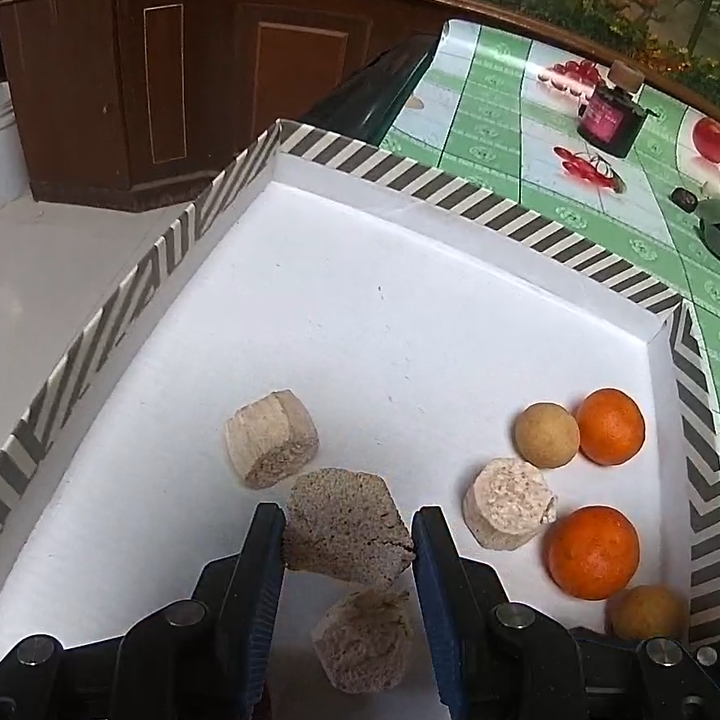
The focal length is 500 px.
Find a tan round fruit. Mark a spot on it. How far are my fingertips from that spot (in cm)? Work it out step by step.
Where the fingertips would meet: at (345, 534), depth ≈ 13.1 cm
Tan round fruit: at (545, 434), depth ≈ 17.1 cm
Forward = object depth - fingertip depth = 17.1 - 13.1 = 4.0 cm
Right of the fingertips ≈ 7.2 cm
Down from the fingertips ≈ -2.3 cm
Straight-line distance = sqrt(forward^2 + right^2 + down^2) = sqrt(4.0^2 + 7.2^2 + (-2.3)^2) = 8.6 cm
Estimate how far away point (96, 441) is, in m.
0.150
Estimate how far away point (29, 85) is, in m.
1.002
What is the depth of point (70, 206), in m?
1.358
